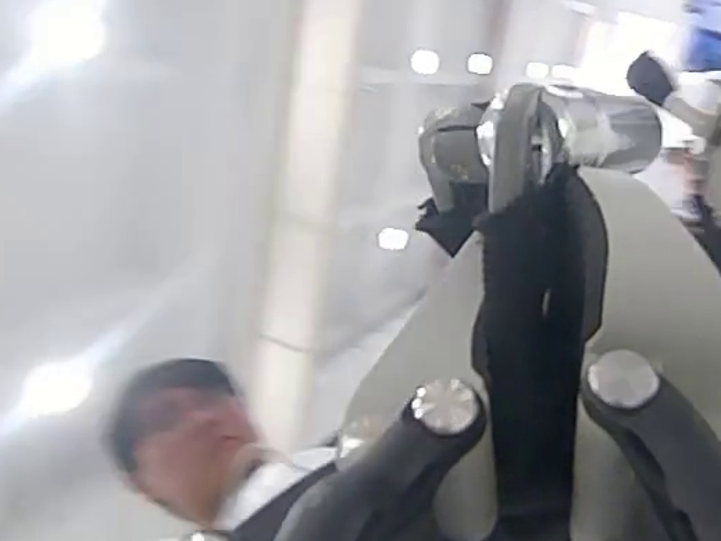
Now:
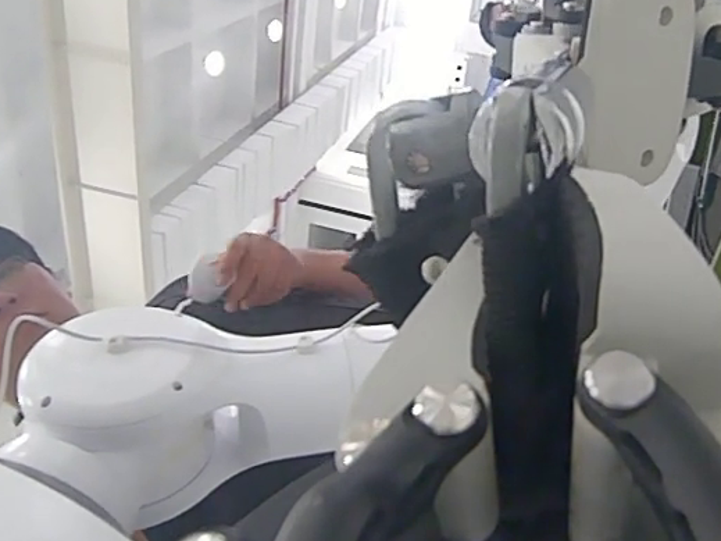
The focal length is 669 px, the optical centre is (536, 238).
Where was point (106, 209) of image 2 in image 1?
[280, 360]
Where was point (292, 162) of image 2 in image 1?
hidden
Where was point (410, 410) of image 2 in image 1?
on the gripper
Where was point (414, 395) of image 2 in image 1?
on the gripper
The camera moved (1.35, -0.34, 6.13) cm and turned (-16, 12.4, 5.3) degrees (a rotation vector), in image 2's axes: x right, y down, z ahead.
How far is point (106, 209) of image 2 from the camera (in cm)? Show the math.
Match in image 1: (280, 360)
Lens distortion: too large to triangulate
Estimated depth ≈ 432.5 cm
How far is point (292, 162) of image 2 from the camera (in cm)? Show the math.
Match in image 1: hidden, so can't triangulate
Estimated depth ≈ 550.7 cm
